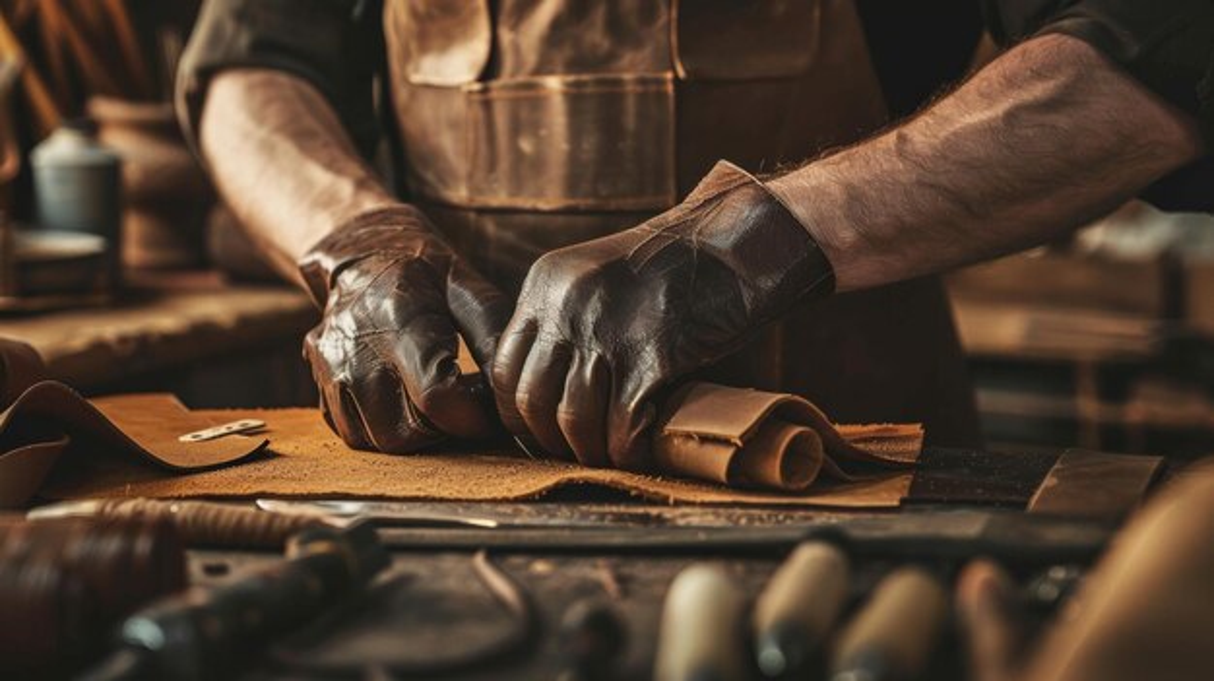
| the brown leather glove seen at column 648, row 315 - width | 0.09 meters |
